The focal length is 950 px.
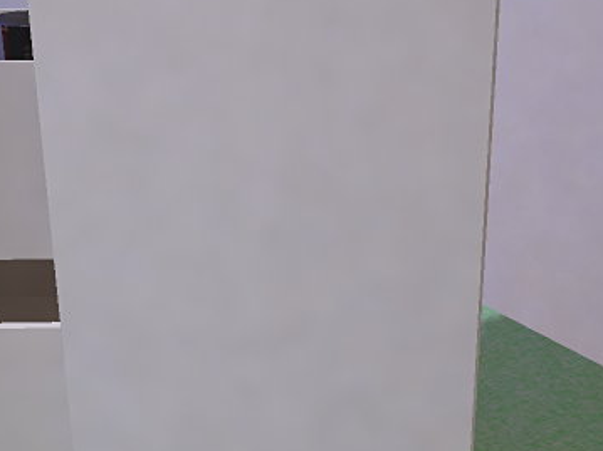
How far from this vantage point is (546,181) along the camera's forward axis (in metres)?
2.804

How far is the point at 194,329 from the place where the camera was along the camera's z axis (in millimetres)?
531

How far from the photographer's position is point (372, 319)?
0.531 metres

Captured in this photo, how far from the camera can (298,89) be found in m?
0.491

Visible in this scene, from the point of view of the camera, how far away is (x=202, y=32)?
48.2 cm
